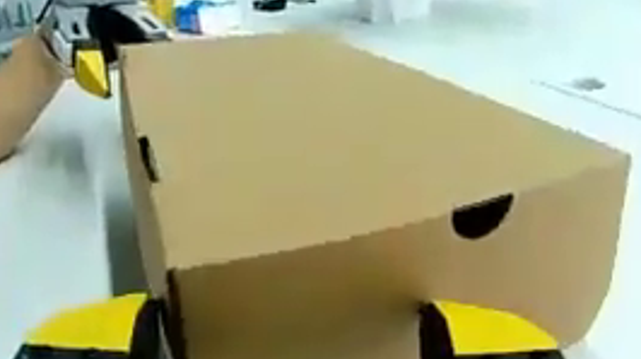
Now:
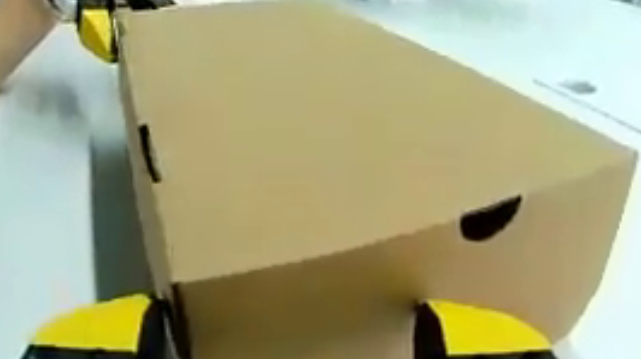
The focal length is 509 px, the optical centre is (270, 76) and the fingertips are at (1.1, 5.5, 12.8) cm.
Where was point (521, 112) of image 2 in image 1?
[507, 122]
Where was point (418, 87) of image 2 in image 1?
[414, 115]
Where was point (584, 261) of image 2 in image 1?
[590, 263]
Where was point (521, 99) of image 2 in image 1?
[506, 111]
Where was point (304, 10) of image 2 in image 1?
[306, 41]
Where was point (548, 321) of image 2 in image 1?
[558, 323]
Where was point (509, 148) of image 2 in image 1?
[497, 154]
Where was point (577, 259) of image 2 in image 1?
[582, 261]
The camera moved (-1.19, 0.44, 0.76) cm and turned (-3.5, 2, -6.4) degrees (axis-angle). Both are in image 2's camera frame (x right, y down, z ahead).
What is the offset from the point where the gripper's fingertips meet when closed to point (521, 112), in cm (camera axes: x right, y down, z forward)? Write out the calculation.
Same point in image 1: (507, 122)
Lens distortion: too large to triangulate
Depth ≈ 16.5 cm
Right of the camera ≈ 8.9 cm
Down from the camera ≈ 1.3 cm
From the fingertips = (right, down, depth) - fingertips = (8.9, 1.3, 16.5) - (1.1, 5.5, 12.8) = (7.8, -4.2, 3.7) cm
Would the fingertips close on that exact spot? no
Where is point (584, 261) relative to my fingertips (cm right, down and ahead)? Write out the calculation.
Same point in image 1: (590, 263)
Lens distortion: too large to triangulate
Depth ≈ 13.5 cm
Right of the camera ≈ 10.3 cm
Down from the camera ≈ 6.0 cm
From the fingertips = (right, down, depth) - fingertips = (10.3, 6.0, 13.5) - (1.1, 5.5, 12.8) = (9.2, 0.5, 0.7) cm
Would the fingertips close on that exact spot? no
